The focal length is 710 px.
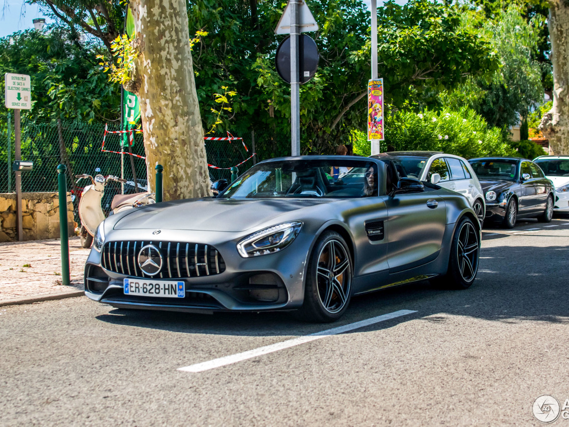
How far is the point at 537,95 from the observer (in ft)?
137

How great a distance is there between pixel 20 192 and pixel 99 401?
29.7 feet

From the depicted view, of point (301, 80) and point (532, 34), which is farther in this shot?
point (532, 34)

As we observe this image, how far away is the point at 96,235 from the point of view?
5939 millimetres

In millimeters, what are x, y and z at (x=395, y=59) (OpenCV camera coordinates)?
(2715, -3740, 17186)

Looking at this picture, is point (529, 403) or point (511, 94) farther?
point (511, 94)

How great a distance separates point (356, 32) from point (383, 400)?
52.3 feet

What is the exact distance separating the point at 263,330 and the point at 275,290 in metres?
0.40

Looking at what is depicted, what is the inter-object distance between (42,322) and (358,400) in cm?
318

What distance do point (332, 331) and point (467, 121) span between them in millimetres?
23224

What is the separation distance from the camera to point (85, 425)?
3.33 metres

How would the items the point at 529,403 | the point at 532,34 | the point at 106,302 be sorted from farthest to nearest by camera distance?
the point at 532,34 > the point at 106,302 > the point at 529,403

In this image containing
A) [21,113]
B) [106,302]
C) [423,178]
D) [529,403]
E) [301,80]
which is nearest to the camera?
[529,403]

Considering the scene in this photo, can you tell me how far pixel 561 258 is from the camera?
10.5m

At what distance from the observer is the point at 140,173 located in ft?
47.6

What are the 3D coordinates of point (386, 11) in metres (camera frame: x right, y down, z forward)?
(2.69, -5.30, 18.55)

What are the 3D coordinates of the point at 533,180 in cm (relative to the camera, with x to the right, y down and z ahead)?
(610, -82, 1728)

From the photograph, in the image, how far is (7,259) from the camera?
9604 mm

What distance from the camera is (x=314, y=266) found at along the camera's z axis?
532 cm

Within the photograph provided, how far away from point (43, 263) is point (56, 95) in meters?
7.90

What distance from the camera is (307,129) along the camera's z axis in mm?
18968

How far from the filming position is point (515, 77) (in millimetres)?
39553

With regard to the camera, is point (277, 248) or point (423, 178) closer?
point (277, 248)
